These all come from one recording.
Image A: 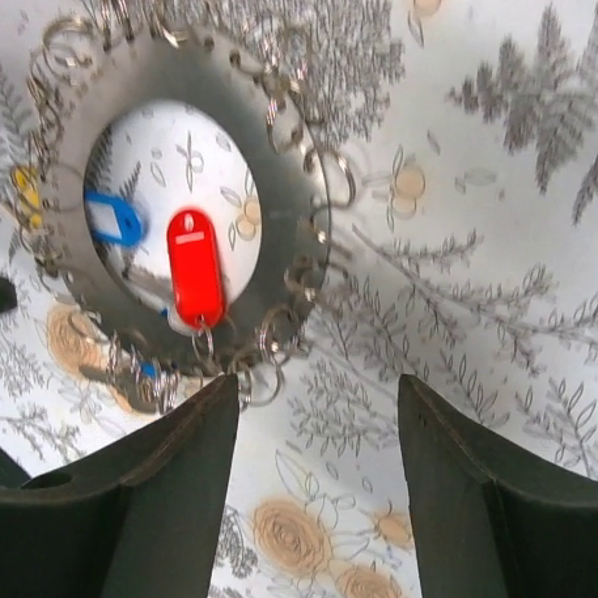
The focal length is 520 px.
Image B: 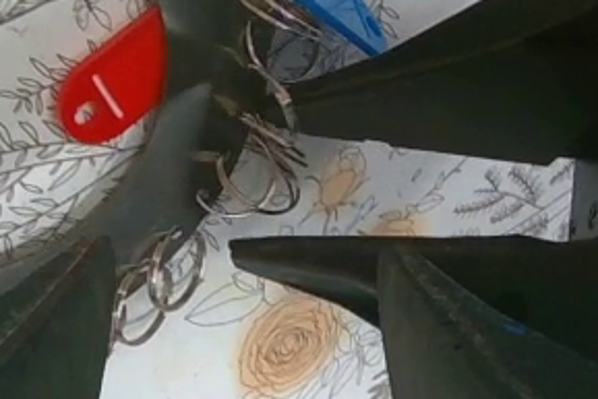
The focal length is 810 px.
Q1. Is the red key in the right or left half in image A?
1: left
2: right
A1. 1

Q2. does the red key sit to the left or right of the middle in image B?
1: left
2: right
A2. 1

